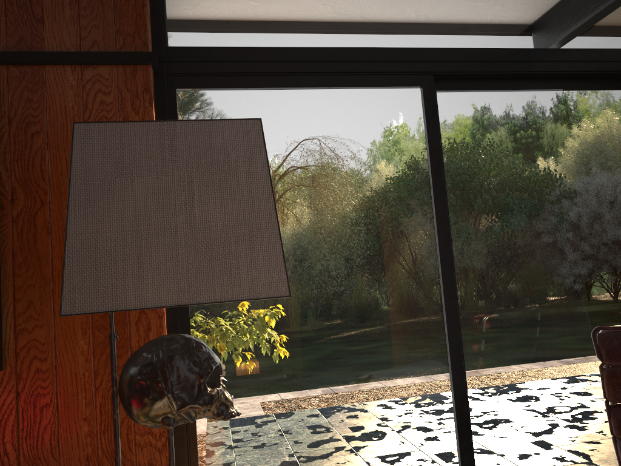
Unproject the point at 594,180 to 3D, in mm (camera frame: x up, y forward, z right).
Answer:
(230, 2358, 1243)

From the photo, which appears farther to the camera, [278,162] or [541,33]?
[541,33]

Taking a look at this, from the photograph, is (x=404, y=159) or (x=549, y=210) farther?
(x=549, y=210)

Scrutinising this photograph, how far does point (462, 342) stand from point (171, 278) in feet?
5.45

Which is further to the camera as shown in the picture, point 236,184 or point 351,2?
point 351,2

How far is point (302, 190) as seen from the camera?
2.07m

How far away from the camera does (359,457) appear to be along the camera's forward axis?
1998 millimetres

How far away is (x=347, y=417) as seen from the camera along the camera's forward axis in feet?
6.58

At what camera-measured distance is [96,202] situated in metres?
0.76

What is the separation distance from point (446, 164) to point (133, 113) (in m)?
1.24

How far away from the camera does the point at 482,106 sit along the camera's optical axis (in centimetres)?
229

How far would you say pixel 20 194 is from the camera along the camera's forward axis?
1.80 meters

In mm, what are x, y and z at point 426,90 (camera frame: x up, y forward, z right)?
(584, 2199, 472)

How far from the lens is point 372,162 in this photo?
6.98 ft

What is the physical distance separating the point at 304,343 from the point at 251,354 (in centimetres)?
20

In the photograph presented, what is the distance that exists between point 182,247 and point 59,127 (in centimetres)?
133

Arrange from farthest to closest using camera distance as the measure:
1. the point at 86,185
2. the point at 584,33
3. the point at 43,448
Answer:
the point at 584,33, the point at 43,448, the point at 86,185

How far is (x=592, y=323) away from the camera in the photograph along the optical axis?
2283 millimetres

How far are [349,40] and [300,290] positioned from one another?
3.34ft

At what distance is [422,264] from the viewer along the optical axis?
212cm

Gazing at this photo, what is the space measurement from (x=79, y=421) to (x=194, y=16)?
1507mm

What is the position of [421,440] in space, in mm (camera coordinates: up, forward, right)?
(-788, 2047, 421)

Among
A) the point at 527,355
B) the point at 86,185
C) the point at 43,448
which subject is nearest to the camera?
the point at 86,185
